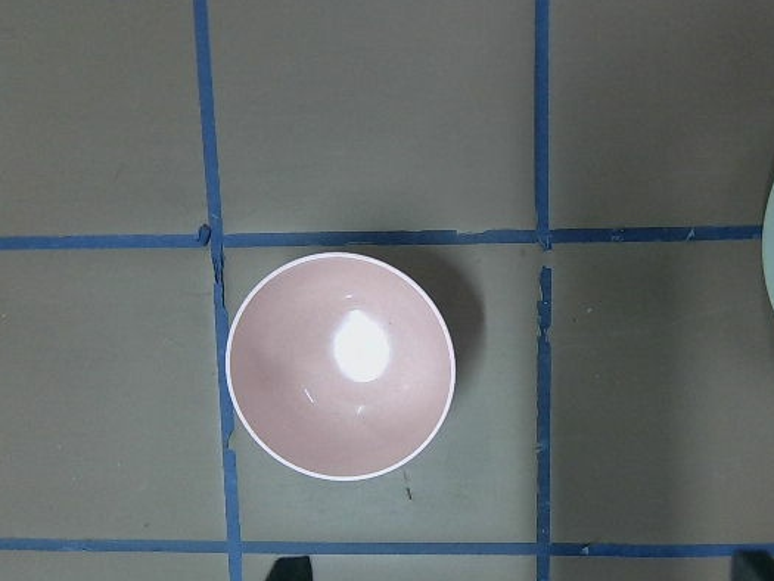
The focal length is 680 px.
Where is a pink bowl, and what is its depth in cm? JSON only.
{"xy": [339, 347], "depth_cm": 49.8}
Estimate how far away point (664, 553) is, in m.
0.519
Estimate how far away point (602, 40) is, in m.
0.468
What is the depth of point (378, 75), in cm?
47.7
